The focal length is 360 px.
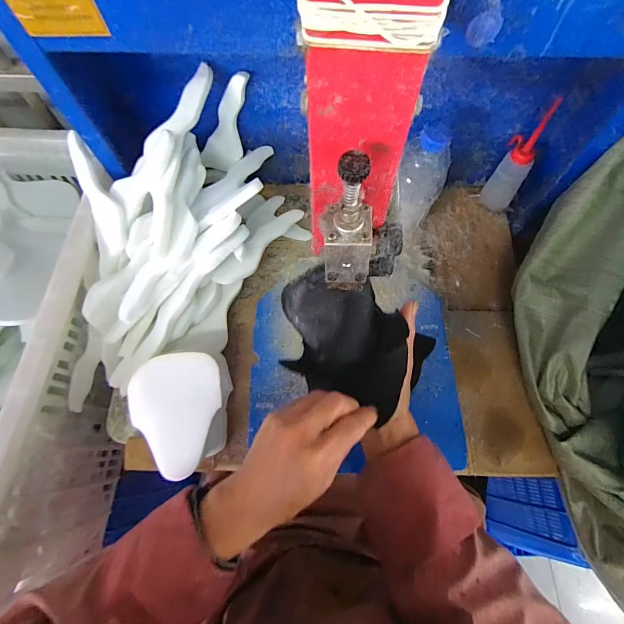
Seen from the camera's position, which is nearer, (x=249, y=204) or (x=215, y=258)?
(x=215, y=258)

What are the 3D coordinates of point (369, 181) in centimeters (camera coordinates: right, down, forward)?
(4.0, -8.9, 24.5)

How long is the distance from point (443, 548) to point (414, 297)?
1.137 feet

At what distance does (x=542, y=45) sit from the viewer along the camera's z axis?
334 millimetres

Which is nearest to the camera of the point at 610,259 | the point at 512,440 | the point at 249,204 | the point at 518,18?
the point at 518,18

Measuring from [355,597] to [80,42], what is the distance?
0.642 metres

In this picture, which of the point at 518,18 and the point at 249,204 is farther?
the point at 249,204

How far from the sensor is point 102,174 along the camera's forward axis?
515 millimetres

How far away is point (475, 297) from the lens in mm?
574

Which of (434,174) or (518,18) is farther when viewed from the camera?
(434,174)

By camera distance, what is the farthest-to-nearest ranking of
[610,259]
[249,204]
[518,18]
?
[249,204], [610,259], [518,18]

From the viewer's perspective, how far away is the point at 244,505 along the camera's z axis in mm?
294

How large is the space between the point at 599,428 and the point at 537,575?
32.71 inches

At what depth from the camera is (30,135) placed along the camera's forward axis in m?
0.593

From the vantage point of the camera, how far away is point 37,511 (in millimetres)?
518

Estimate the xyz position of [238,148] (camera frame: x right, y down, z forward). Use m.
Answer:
(-0.118, -0.262, 0.576)

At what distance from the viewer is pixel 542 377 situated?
0.469m

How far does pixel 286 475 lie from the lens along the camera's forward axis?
28.1cm

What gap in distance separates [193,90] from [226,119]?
75mm

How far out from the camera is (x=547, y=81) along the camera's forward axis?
472mm

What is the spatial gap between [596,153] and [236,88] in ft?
1.570

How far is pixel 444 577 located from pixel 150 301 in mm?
461

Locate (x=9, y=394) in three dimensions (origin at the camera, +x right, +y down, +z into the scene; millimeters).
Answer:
(-353, 96, 417)
